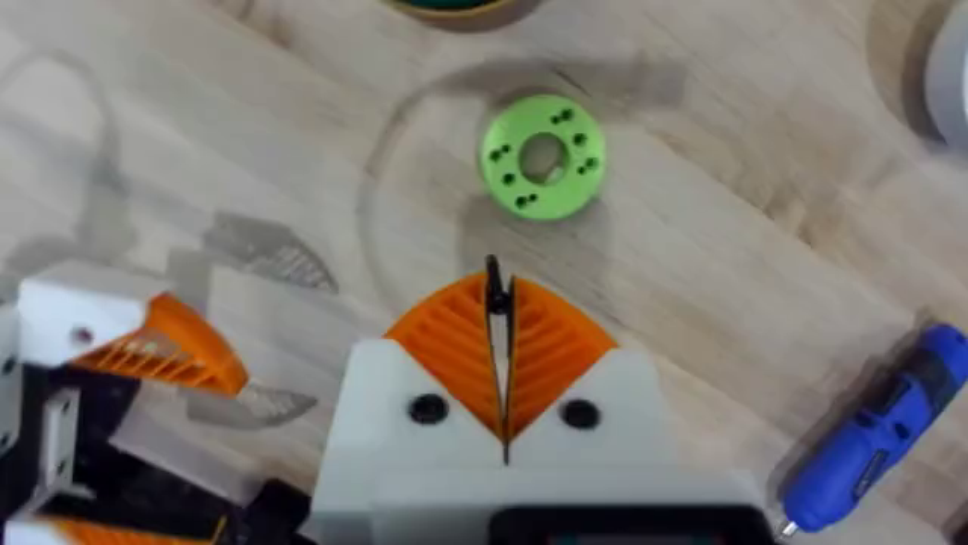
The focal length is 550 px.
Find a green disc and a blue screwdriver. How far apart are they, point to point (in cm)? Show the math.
Green disc: pixel (552, 197), depth: about 39.9 cm
Blue screwdriver: pixel (874, 438), depth: about 44.6 cm
Offset across the image: about 32.6 cm
Depth offset = 44.6 - 39.9 = 4.7 cm
Distance = sqrt(offset across the image^2 + depth offset^2) = sqrt(32.6^2 + 4.7^2) = 32.9 cm
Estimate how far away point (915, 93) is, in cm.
41.1
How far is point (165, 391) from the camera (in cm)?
44.9
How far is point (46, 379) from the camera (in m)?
0.27
